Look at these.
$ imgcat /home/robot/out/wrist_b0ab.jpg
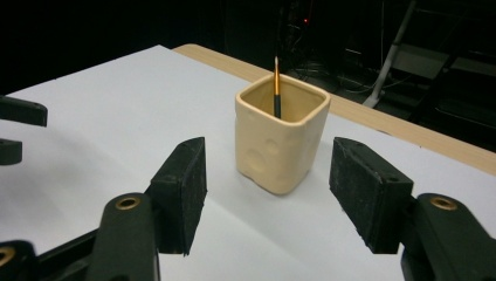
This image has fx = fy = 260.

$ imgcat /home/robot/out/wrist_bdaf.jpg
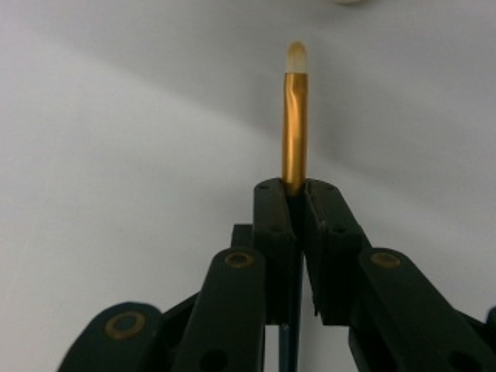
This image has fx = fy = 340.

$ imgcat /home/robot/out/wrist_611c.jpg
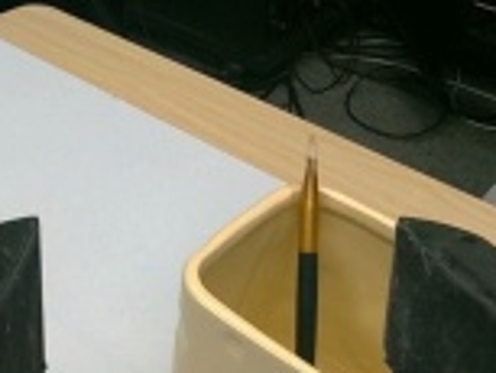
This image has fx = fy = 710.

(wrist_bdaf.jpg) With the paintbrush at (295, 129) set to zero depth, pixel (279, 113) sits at 0.029 metres.
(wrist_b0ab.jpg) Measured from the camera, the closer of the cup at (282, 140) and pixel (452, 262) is pixel (452, 262).
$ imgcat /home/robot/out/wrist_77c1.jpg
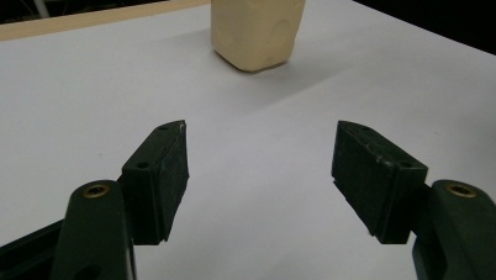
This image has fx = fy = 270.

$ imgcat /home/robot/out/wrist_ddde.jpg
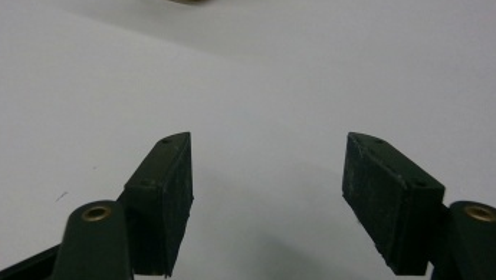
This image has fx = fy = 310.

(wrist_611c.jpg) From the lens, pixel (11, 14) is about 0.641 metres away.
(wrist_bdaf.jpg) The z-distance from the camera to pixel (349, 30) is 0.106 metres.
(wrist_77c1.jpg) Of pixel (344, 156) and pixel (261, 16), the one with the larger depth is pixel (261, 16).
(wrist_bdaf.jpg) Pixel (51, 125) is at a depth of 0.124 metres.
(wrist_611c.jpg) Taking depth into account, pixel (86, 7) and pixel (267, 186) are 1.248 metres apart.
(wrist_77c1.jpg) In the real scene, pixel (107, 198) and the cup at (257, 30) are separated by 0.237 metres, point to point.
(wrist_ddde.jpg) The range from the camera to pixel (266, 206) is 0.136 metres.
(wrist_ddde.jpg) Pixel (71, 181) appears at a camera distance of 0.147 metres.
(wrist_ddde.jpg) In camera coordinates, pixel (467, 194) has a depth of 0.136 metres.
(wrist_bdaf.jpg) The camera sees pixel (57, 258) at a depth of 0.132 metres.
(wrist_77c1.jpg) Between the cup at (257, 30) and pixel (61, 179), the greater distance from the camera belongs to the cup at (257, 30).
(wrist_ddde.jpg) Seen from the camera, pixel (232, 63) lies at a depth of 0.200 metres.
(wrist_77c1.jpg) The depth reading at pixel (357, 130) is 0.101 metres.
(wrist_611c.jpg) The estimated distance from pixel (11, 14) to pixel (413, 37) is 1.404 metres.
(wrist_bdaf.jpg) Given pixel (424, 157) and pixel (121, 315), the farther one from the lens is pixel (424, 157).
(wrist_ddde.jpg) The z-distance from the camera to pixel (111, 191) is 0.143 metres.
